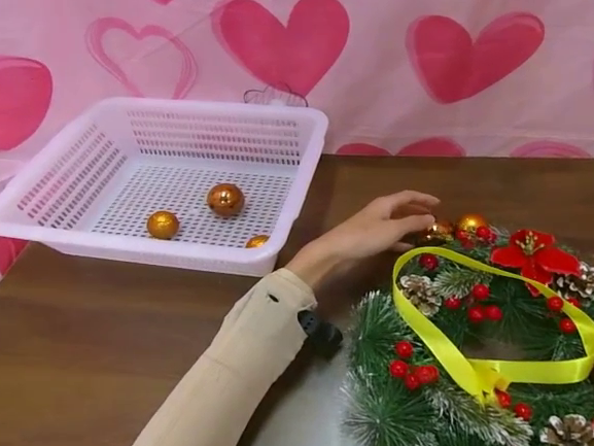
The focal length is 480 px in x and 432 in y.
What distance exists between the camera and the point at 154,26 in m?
0.588

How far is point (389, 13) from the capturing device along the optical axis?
19.01 inches

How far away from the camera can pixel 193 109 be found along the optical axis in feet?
2.174

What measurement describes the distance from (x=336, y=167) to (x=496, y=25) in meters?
0.299

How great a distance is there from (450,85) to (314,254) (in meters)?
0.296

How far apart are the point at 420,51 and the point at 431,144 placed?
16.8cm

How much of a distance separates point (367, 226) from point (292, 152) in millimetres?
234

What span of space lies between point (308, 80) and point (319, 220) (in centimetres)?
19.7

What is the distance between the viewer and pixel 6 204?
0.582 metres

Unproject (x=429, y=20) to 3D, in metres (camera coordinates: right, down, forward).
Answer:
(0.142, -0.242, 0.485)

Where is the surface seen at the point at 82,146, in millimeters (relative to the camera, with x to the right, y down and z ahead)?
(-286, -116, 669)

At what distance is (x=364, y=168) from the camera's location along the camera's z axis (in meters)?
0.677

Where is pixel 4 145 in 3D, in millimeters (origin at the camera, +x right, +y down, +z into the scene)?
(-365, -111, 637)

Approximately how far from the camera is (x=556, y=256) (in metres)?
0.446

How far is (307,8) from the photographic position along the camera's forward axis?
0.495 metres

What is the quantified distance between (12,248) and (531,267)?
63.8 cm

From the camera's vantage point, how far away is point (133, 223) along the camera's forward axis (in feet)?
2.136

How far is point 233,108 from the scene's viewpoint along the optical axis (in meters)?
0.642
